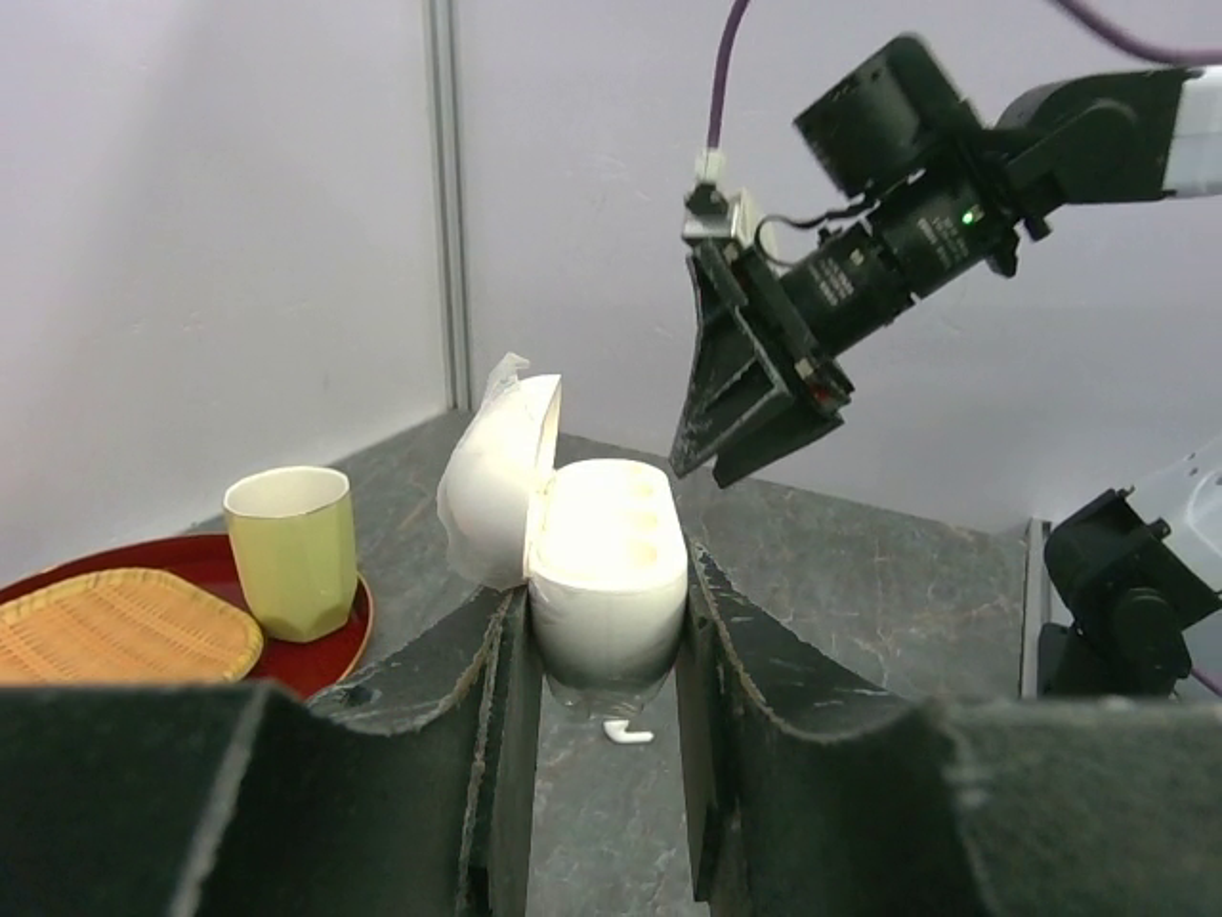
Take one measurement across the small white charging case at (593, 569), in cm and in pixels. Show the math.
True size ≈ 4.4 cm
Edge pixels: (459, 447), (676, 645)
Size in the image = √((676 - 459)² + (645 - 447)²) = 294 px
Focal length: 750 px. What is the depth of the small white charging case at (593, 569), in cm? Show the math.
Distance = focal length × true size / size in the image = 750 × 4.4 / 294 = 11.2 cm
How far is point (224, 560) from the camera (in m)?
0.634
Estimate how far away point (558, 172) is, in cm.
87.6
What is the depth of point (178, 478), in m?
0.717
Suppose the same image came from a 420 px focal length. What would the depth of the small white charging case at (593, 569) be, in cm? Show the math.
Distance = focal length × true size / size in the image = 420 × 4.4 / 294 = 6.3 cm
